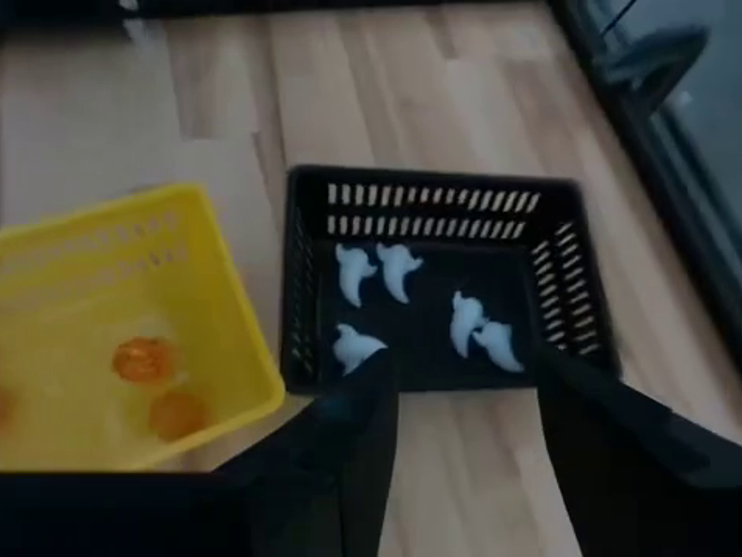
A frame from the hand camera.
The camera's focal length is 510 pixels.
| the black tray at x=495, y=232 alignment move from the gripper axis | Right by 35 millimeters; down by 21 millimeters. |
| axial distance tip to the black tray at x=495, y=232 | 192 millimeters. |
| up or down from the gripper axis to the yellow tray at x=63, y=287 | Down. |
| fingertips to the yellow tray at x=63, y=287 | 222 millimeters. |
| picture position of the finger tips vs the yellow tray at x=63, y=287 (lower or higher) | Lower. |
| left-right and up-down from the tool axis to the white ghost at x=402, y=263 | Left by 19 millimeters; down by 34 millimeters. |
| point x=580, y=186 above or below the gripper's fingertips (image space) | Above. |
